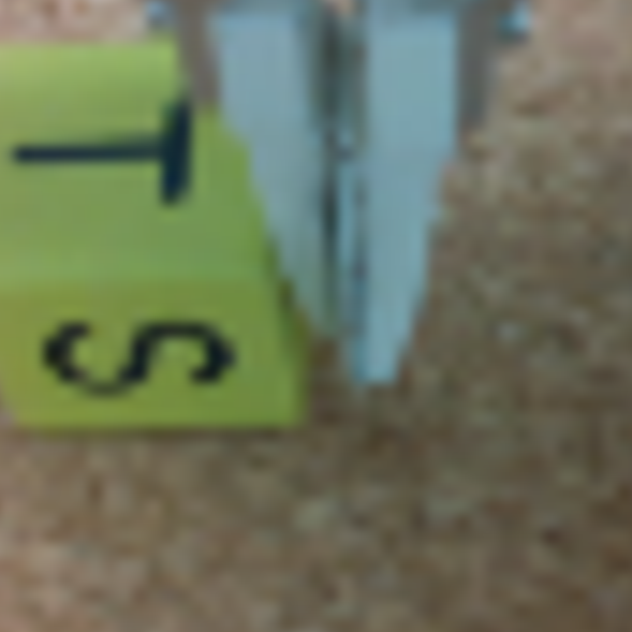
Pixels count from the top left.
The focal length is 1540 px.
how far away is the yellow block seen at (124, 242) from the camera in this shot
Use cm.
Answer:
The depth is 24.2 cm.
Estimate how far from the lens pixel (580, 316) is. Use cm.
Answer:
Roughly 19.5 cm from the viewpoint.
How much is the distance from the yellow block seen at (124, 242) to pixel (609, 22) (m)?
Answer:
I'd say 0.081 m.
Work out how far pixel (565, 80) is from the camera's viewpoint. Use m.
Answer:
Somewhere near 0.214 m.
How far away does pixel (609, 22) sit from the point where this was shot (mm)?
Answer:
It's 219 mm away.
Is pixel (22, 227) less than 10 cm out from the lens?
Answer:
no
